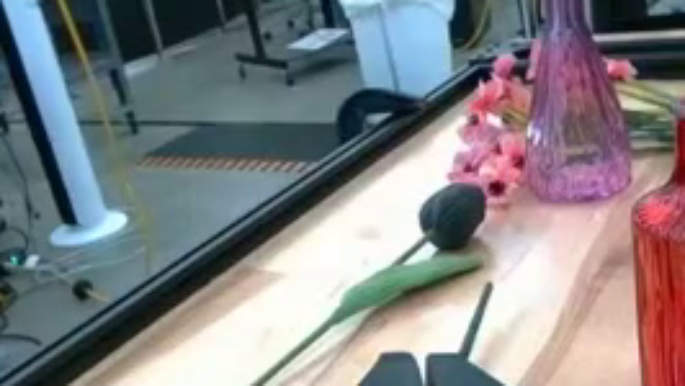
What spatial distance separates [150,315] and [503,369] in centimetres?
21.9

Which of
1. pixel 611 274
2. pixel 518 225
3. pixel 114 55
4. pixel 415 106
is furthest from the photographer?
pixel 114 55

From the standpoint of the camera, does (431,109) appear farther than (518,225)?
Yes

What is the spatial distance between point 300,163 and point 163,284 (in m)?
2.914

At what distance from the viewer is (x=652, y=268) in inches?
11.31

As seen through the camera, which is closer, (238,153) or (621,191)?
(621,191)

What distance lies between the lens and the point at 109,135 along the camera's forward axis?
4.013 m

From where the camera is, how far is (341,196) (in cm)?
62.3

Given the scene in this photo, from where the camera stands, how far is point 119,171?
11.971 feet

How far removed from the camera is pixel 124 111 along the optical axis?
451.4cm

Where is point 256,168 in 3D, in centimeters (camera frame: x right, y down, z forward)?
(-35.5, -9.6, 345.5)

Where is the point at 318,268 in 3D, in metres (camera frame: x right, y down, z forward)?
(-0.015, 0.048, 0.516)

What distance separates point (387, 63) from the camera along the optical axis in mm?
3429

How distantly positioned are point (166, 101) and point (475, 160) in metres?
4.377

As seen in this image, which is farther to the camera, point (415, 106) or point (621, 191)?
point (415, 106)

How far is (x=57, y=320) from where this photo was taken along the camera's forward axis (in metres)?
2.497

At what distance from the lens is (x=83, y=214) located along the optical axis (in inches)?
121.66

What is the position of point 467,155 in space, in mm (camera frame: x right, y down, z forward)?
(86, -25, 577)

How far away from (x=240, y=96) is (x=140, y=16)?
3.613 feet

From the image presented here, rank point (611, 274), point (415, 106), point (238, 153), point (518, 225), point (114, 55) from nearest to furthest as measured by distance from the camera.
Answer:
1. point (611, 274)
2. point (518, 225)
3. point (415, 106)
4. point (238, 153)
5. point (114, 55)

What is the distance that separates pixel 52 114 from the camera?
295.7 centimetres

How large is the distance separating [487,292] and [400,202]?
0.585ft

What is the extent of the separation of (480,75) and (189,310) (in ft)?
1.450
